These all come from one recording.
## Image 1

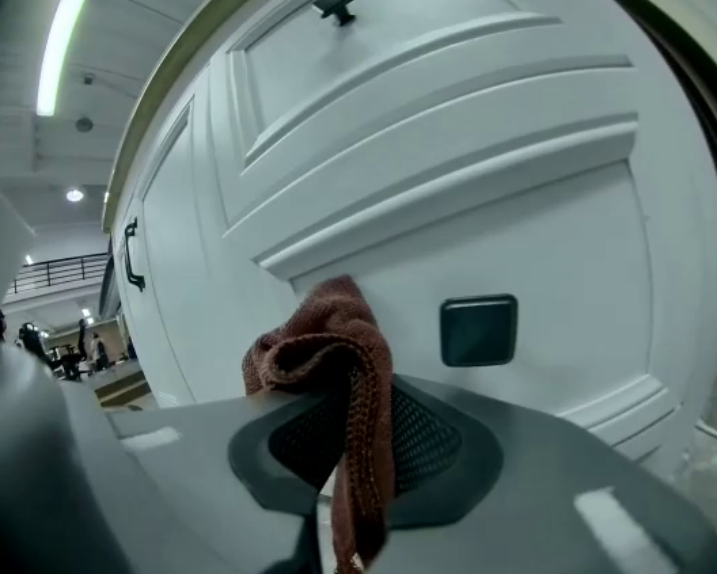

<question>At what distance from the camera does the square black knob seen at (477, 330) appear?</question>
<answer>73 millimetres</answer>
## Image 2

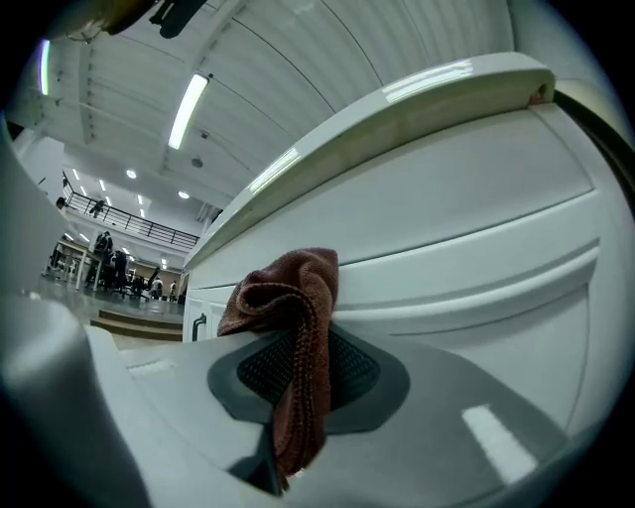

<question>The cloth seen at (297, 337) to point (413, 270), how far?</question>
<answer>86 millimetres</answer>
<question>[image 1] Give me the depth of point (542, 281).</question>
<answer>72 millimetres</answer>
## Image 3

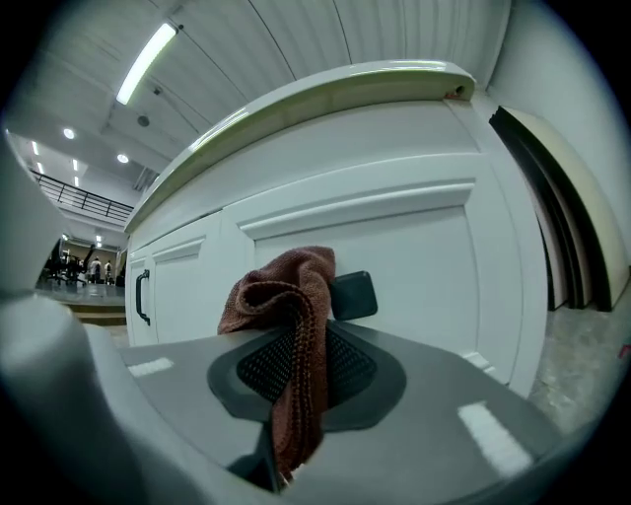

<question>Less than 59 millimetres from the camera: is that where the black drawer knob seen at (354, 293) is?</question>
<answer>no</answer>
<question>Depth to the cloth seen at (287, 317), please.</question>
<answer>95 millimetres</answer>
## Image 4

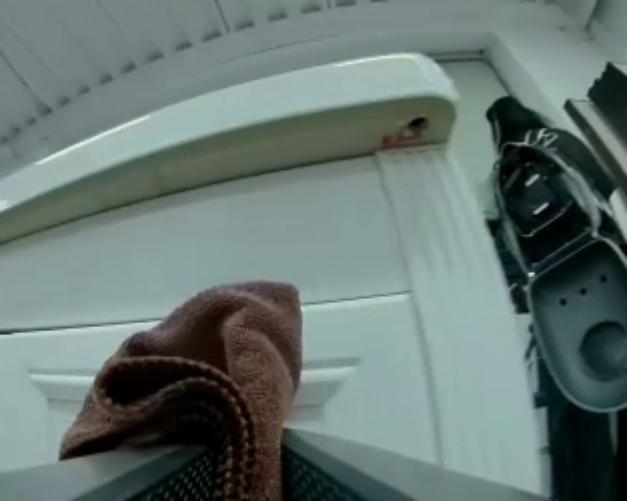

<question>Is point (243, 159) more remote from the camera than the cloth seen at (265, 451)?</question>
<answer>yes</answer>
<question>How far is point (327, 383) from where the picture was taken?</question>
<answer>143 millimetres</answer>
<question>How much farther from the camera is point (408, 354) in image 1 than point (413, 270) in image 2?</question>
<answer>22 millimetres</answer>
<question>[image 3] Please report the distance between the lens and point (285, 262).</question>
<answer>107 millimetres</answer>
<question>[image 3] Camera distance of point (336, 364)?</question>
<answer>82 millimetres</answer>
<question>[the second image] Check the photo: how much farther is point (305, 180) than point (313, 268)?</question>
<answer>54 millimetres</answer>
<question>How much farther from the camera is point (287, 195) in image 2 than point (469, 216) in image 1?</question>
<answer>102 millimetres</answer>
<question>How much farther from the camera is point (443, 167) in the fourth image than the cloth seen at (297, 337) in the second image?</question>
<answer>100 millimetres</answer>
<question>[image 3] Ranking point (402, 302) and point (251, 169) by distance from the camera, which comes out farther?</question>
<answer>point (251, 169)</answer>
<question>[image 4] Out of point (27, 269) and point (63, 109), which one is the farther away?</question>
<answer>point (63, 109)</answer>
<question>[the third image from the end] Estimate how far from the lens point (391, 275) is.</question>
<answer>91 millimetres</answer>
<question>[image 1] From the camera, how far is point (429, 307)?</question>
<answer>96 millimetres</answer>
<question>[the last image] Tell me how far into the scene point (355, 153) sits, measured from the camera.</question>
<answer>199 millimetres</answer>
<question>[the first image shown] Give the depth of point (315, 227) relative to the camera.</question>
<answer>106 millimetres</answer>
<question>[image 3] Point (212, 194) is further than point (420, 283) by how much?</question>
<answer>86 millimetres</answer>
